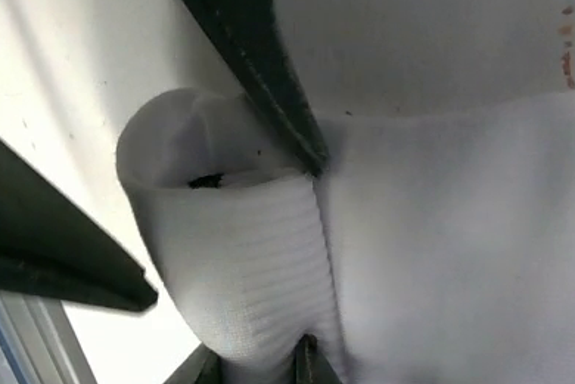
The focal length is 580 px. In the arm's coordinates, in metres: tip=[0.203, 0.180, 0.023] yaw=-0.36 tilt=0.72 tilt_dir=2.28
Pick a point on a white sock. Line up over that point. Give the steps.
White sock: pixel (506, 253)
Going straight down, the gripper lands at: (299, 321)
Offset right in the picture ≈ 0.050 m
Offset up in the picture ≈ 0.038 m
Picture right, in the arm's axes = (cos(yaw), sin(yaw)) = (cos(-0.36), sin(-0.36)) = (0.936, -0.352)
Picture up, in the arm's axes = (-sin(yaw), cos(yaw)) = (0.352, 0.936)
Move = offset right * picture right + offset up * picture up = 0.050 * (0.936, -0.352) + 0.038 * (0.352, 0.936) = (0.060, 0.018) m
Goal = tip + move = (0.203, 0.180) + (0.060, 0.018) = (0.263, 0.198) m
Length of the move = sqrt(0.060^2 + 0.018^2) = 0.063 m
Already lined up (within 0.02 m)? 0.063 >= 0.02, so no
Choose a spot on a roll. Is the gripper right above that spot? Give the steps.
Roll: pixel (226, 253)
Going straight down, the gripper lands at: (299, 321)
Offset right in the picture ≈ 0.004 m
Offset up in the picture ≈ 0.036 m
Picture right, in the arm's axes = (cos(yaw), sin(yaw)) = (cos(-0.36), sin(-0.36)) = (0.936, -0.352)
Picture up, in the arm's axes = (-sin(yaw), cos(yaw)) = (0.352, 0.936)
Move = offset right * picture right + offset up * picture up = 0.004 * (0.936, -0.352) + 0.036 * (0.352, 0.936) = (0.016, 0.032) m
Goal = tip + move = (0.203, 0.180) + (0.016, 0.032) = (0.219, 0.212) m
Length of the move = sqrt(0.016^2 + 0.032^2) = 0.036 m
Lined up (within 0.02 m)? 0.036 >= 0.02, so no
